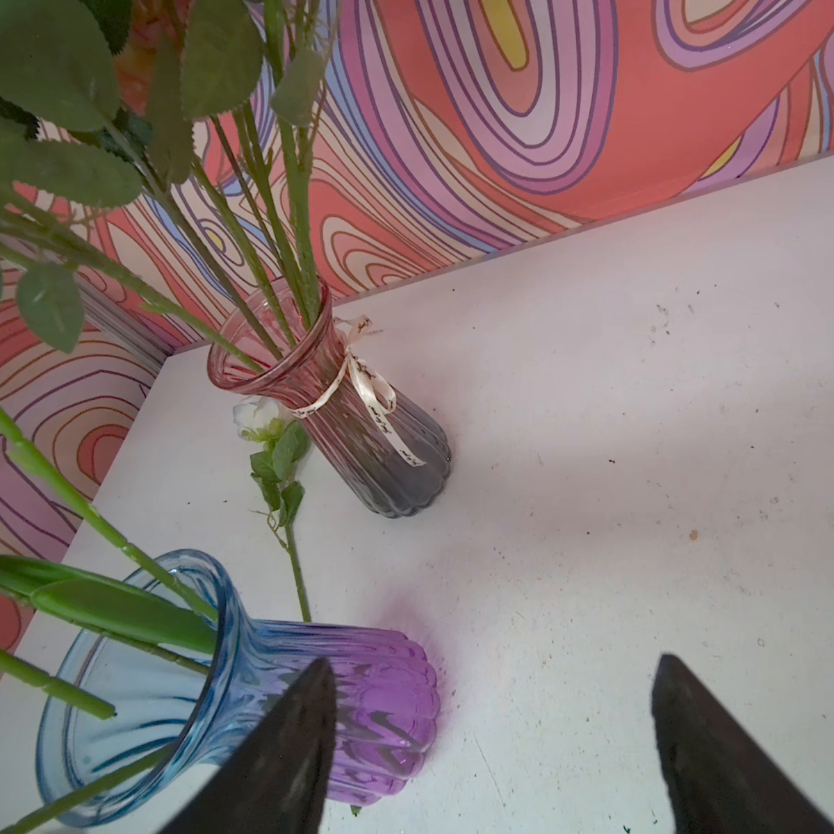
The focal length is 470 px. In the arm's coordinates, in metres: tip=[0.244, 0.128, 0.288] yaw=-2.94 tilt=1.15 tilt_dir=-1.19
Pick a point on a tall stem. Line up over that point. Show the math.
Tall stem: at (167, 580)
Going straight down, the gripper lands at: (639, 754)
Offset right in the picture ≈ -0.173 m
Offset up in the picture ≈ 0.057 m
Picture right, in the arm's axes = (cos(yaw), sin(yaw)) = (cos(-2.94), sin(-2.94)) = (-0.980, -0.200)
Picture up, in the arm's axes = (-sin(yaw), cos(yaw)) = (0.200, -0.980)
Move = offset right · picture right + offset up · picture up = -0.173 · (-0.980, -0.200) + 0.057 · (0.200, -0.980) = (0.181, -0.021) m
Goal = tip + move = (0.244, 0.128) + (0.181, -0.021) = (0.425, 0.107) m
Length of the move = √(0.181² + (-0.021)²) = 0.182 m
Lined up already (within 0.02 m)? 0.182 ≥ 0.02, so no
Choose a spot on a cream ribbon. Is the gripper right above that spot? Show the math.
Cream ribbon: at (376, 392)
Going straight down, the gripper lands at: (639, 754)
Offset right in the picture ≈ -0.138 m
Offset up in the picture ≈ 0.214 m
Picture right, in the arm's axes = (cos(yaw), sin(yaw)) = (cos(-2.94), sin(-2.94)) = (-0.980, -0.200)
Picture up, in the arm's axes = (-sin(yaw), cos(yaw)) = (0.200, -0.980)
Move = offset right · picture right + offset up · picture up = -0.138 · (-0.980, -0.200) + 0.214 · (0.200, -0.980) = (0.178, -0.182) m
Goal = tip + move = (0.244, 0.128) + (0.178, -0.182) = (0.422, -0.054) m
Length of the move = √(0.178² + (-0.182)²) = 0.255 m
Lined up (within 0.02 m)? 0.255 ≥ 0.02, so no
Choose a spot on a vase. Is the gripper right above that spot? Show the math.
Vase: at (395, 479)
Going straight down, the gripper lands at: (639, 754)
Offset right in the picture ≈ -0.164 m
Offset up in the picture ≈ 0.189 m
Picture right, in the arm's axes = (cos(yaw), sin(yaw)) = (cos(-2.94), sin(-2.94)) = (-0.980, -0.200)
Picture up, in the arm's axes = (-sin(yaw), cos(yaw)) = (0.200, -0.980)
Move = offset right · picture right + offset up · picture up = -0.164 · (-0.980, -0.200) + 0.189 · (0.200, -0.980) = (0.199, -0.152) m
Goal = tip + move = (0.244, 0.128) + (0.199, -0.152) = (0.443, -0.024) m
Length of the move = √(0.199² + (-0.152)²) = 0.250 m
Lined up (within 0.02 m)? 0.250 ≥ 0.02, so no
